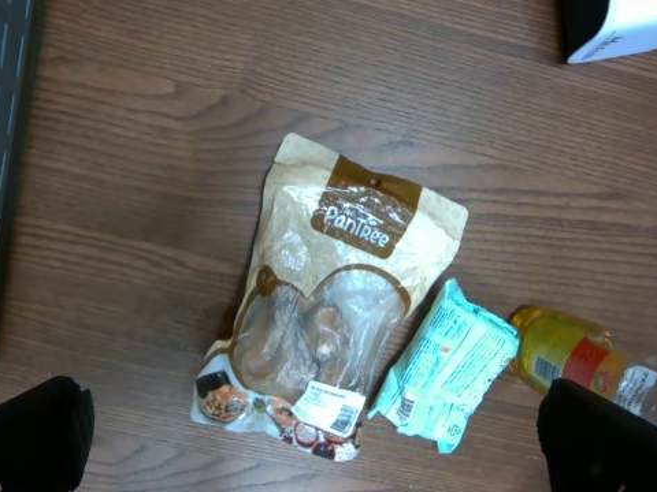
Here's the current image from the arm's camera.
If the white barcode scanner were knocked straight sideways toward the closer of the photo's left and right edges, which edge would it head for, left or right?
right

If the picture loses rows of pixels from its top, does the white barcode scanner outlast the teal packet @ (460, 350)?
no

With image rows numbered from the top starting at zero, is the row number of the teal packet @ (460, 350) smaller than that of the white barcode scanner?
no

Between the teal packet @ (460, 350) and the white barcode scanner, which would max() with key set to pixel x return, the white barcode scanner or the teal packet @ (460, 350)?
the white barcode scanner

